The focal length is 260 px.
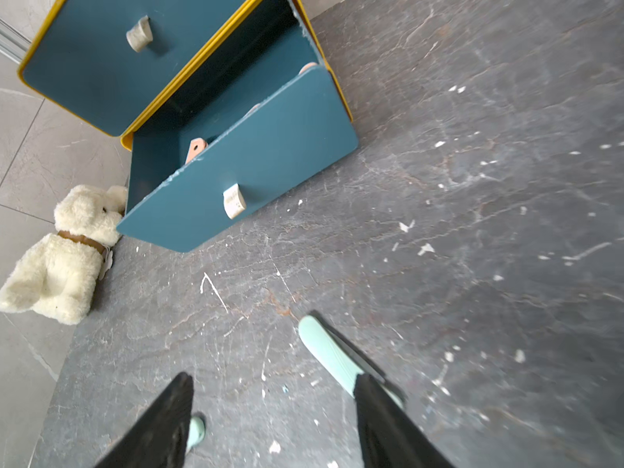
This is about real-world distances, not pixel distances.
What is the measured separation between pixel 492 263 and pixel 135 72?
11.62 inches

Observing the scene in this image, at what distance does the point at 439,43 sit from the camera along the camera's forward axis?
28.2 cm

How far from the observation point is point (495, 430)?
17.4 cm

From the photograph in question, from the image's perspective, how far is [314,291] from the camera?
0.253 meters

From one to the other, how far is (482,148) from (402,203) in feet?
0.228

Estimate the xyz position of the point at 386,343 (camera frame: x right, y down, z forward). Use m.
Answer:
(0.056, 0.079, 0.213)

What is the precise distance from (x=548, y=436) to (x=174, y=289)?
0.369m

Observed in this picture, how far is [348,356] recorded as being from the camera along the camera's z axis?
0.220 metres

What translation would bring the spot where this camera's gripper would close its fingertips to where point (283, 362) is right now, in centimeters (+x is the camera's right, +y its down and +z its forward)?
(-1.6, 6.0, 14.8)

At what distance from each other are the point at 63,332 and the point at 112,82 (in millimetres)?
552

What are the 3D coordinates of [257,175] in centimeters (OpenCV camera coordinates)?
(-4.1, -4.0, 18.9)

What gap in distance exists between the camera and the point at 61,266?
384 millimetres

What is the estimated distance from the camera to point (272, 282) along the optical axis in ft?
0.910

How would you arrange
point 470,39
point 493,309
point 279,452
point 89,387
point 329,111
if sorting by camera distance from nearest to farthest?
1. point 329,111
2. point 493,309
3. point 279,452
4. point 470,39
5. point 89,387

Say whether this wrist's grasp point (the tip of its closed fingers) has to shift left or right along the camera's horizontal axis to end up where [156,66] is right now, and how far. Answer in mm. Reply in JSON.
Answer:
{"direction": "left", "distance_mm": 108}

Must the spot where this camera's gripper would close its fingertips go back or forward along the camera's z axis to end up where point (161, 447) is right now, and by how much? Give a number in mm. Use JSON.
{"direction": "back", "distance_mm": 31}

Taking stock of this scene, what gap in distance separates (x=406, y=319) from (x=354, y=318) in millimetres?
40

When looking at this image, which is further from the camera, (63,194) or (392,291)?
(63,194)

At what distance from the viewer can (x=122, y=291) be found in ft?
1.324

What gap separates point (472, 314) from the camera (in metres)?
0.198

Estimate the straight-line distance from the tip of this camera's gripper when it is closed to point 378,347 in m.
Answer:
0.139

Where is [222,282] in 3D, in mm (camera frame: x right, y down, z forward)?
(-111, 55, 309)

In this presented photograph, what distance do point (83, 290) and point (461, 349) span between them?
0.526 m

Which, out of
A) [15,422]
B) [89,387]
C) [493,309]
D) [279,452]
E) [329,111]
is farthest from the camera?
[15,422]

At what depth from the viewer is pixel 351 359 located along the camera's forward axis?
0.716ft

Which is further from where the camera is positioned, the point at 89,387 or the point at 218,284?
the point at 89,387

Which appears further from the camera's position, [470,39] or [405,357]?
[470,39]
